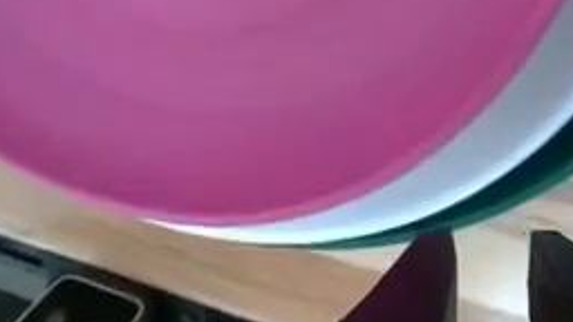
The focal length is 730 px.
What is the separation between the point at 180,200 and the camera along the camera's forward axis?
6.11 inches

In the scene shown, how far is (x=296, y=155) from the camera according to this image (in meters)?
0.143

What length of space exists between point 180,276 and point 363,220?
175mm

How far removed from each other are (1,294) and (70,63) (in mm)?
191

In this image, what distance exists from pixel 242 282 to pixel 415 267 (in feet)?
0.680

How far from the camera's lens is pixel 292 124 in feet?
0.480

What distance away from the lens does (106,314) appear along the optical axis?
30.6 centimetres

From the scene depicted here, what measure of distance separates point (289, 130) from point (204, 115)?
23mm

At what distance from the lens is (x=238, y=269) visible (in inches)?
11.27

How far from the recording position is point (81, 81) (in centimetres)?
17.6

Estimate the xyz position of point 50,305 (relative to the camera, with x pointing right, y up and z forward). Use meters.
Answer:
(-0.091, -0.057, 0.312)

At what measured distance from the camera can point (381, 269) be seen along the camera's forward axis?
0.826 ft

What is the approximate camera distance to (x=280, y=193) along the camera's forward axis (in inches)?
5.57

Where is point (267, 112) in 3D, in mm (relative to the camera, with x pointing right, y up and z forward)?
(-3, 10, 151)

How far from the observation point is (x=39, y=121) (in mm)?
178

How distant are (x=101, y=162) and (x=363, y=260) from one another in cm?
11.3

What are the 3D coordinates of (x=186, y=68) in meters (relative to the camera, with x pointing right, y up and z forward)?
(-0.021, 0.020, 0.164)
